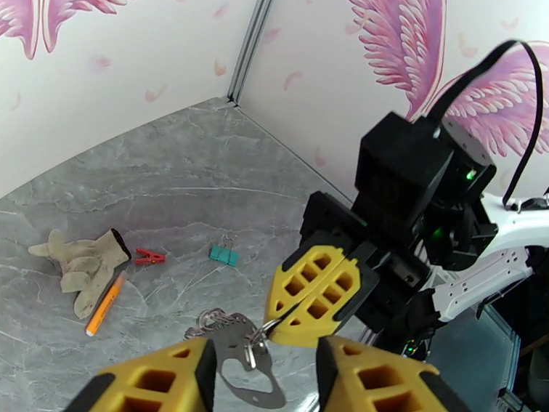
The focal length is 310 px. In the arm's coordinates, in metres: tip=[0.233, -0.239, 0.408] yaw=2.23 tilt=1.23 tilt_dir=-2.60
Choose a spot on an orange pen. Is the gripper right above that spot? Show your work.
Orange pen: pixel (113, 291)
Where the gripper would land: (190, 398)
Error right in the image ~ -0.146 m
Error up in the image ~ 0.153 m
Image right, in the arm's axes = (cos(yaw), sin(yaw)) = (cos(2.23), sin(2.23)) = (-0.612, 0.790)
Image up, in the arm's axes = (-sin(yaw), cos(yaw)) = (-0.790, -0.612)
Move = error right * image right + error up * image up = -0.146 * (-0.612, 0.790) + 0.153 * (-0.790, -0.612) = (-0.032, -0.209) m
Goal = tip + move = (0.233, -0.239) + (-0.032, -0.209) = (0.201, -0.448) m
Length of the move = sqrt((-0.032)**2 + (-0.209)**2) = 0.211 m
Lined up (within 0.02 m)? 0.211 >= 0.02, so no
